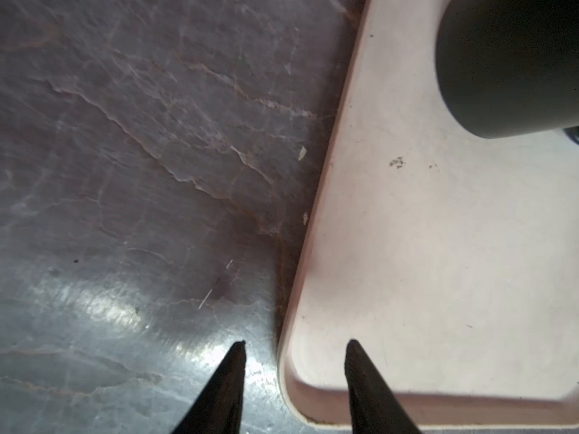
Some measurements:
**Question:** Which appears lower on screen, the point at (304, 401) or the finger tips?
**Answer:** the point at (304, 401)

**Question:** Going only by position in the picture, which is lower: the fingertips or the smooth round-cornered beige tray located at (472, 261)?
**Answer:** the fingertips

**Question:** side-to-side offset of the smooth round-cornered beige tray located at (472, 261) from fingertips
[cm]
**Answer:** right 11.0

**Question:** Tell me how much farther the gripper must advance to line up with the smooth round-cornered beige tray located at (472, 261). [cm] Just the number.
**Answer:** 5.8

